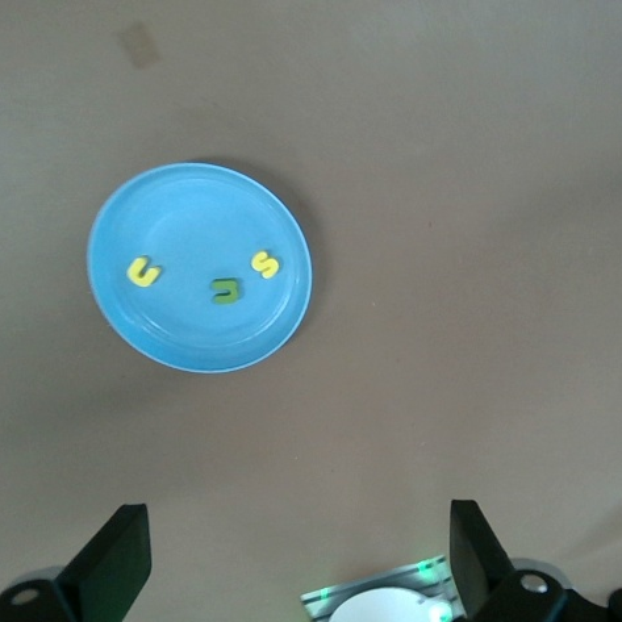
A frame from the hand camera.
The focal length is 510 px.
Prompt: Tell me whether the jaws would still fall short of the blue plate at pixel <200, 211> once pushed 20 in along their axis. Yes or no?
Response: no

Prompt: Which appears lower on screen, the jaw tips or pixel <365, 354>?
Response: the jaw tips

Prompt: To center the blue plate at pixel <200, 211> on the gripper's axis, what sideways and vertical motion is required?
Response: 4.4 in left / 5.3 in up

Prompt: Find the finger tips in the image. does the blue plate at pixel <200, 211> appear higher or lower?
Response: higher

